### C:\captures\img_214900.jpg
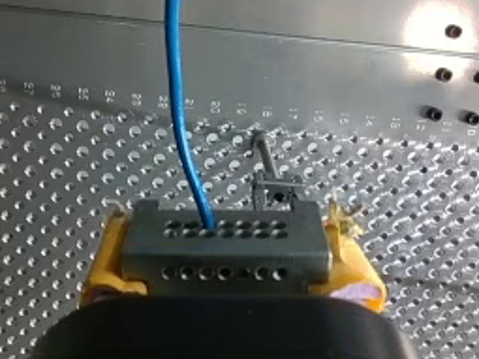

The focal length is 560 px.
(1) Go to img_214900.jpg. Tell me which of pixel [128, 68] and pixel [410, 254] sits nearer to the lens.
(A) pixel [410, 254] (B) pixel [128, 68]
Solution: (B) pixel [128, 68]
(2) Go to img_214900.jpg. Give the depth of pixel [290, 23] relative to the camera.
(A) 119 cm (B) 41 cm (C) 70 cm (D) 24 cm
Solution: (B) 41 cm
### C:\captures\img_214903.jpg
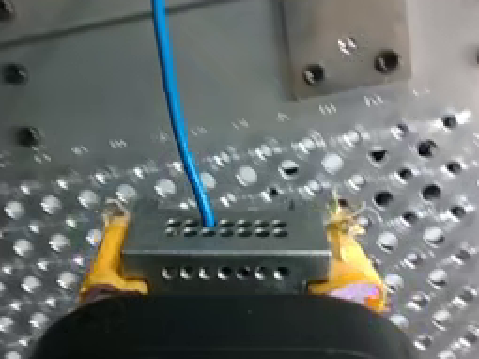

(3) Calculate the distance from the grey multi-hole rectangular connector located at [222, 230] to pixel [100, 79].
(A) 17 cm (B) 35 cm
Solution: (A) 17 cm
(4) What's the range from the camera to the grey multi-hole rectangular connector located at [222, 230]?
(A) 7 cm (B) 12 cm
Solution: (B) 12 cm
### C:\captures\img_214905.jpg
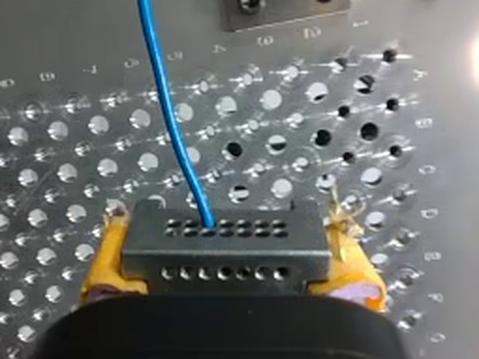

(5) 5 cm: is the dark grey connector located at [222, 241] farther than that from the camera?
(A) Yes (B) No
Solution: (A) Yes
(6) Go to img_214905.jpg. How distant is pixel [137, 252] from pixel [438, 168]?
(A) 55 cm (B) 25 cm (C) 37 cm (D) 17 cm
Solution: (D) 17 cm
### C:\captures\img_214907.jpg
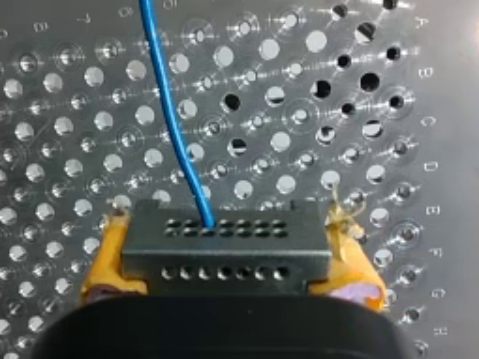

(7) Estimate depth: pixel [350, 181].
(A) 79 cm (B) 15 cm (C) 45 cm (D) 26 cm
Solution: (D) 26 cm
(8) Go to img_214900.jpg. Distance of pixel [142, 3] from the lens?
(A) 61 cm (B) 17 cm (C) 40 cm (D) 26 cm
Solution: (C) 40 cm
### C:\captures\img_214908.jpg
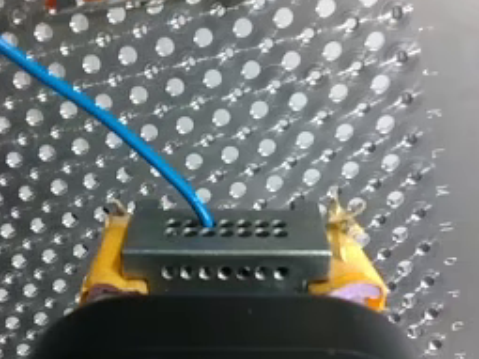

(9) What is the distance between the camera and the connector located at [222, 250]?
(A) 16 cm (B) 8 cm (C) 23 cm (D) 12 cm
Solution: (D) 12 cm
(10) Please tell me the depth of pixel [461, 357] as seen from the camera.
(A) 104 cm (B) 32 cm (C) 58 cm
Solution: (B) 32 cm
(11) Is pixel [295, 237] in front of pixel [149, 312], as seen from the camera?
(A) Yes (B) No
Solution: (B) No
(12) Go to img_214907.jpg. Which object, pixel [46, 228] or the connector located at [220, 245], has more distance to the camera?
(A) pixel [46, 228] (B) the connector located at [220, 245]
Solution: (A) pixel [46, 228]
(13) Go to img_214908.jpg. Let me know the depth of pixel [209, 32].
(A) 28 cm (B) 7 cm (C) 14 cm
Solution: (A) 28 cm
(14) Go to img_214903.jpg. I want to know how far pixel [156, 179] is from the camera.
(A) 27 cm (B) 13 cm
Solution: (A) 27 cm
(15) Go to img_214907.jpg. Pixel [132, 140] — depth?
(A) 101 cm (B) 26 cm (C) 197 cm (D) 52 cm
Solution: (B) 26 cm
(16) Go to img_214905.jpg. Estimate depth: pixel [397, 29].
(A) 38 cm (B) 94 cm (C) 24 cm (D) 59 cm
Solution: (C) 24 cm
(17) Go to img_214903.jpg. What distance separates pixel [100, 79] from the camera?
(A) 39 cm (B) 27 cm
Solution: (B) 27 cm
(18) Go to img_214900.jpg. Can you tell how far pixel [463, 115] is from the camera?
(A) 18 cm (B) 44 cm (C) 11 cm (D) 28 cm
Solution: (B) 44 cm
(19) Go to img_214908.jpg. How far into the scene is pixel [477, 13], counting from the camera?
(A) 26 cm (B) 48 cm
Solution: (A) 26 cm
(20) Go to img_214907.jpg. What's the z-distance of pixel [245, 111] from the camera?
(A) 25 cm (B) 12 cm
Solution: (A) 25 cm
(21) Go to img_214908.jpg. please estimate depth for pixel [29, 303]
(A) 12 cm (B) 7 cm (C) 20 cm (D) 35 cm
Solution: (D) 35 cm
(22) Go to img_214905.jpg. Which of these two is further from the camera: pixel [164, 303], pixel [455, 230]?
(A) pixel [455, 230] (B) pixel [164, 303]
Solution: (A) pixel [455, 230]
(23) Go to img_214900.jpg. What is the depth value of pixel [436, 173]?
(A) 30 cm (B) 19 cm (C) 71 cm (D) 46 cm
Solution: (D) 46 cm
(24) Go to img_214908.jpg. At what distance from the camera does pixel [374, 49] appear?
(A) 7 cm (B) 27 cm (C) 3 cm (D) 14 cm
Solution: (B) 27 cm
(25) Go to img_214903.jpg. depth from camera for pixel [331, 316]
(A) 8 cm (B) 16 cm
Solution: (A) 8 cm
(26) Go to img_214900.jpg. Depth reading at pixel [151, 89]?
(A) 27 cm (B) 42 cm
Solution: (B) 42 cm
